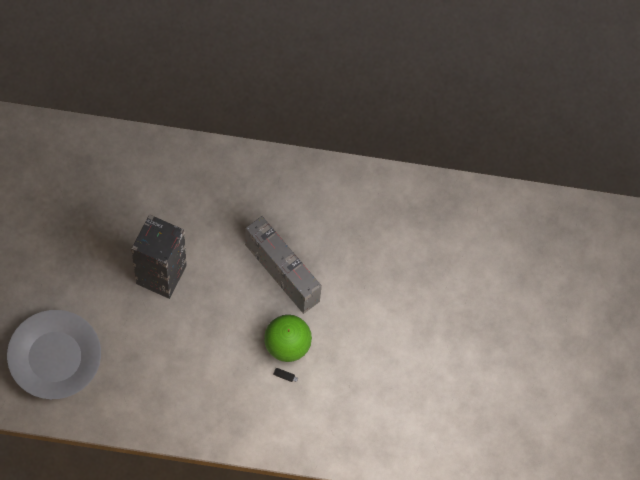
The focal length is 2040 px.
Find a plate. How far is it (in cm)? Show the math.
Position in the image: (54, 354)
Edge pixels: (7, 354), (100, 354)
Size in pixels = 100 − 7 = 93 px
Actual size ≈ 16.1 cm
Depth = focal length × actual size / size in pixels = 2040 × 16.1 / 93 = 353.2 cm
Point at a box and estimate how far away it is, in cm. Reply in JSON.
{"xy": [159, 256], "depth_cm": 343.4}
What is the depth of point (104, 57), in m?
4.439
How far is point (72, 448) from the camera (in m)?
4.131
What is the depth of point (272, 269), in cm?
358.6
